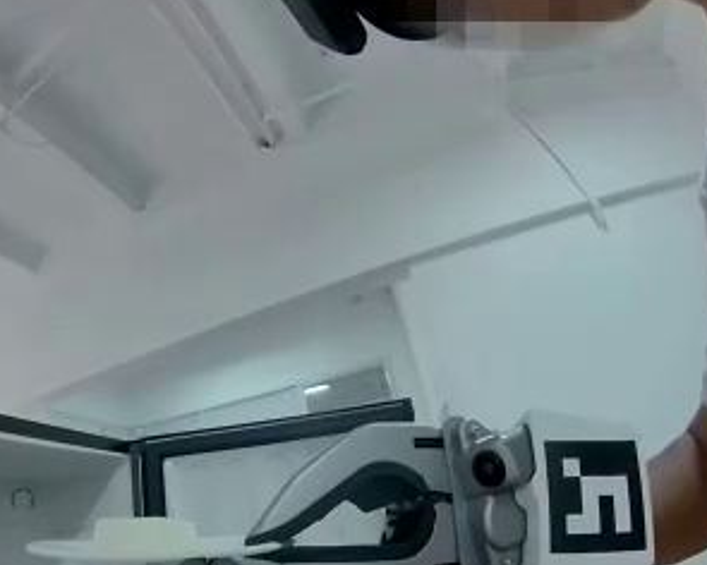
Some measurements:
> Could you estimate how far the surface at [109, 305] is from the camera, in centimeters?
Approximately 286.6 centimeters
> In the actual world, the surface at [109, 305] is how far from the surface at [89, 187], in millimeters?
Approximately 1257 millimeters
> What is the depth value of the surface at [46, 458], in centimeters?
Approximately 37.8 centimeters
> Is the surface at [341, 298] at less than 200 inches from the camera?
Yep
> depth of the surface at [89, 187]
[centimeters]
Approximately 303.3 centimeters
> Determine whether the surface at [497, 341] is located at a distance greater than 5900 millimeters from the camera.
Nope
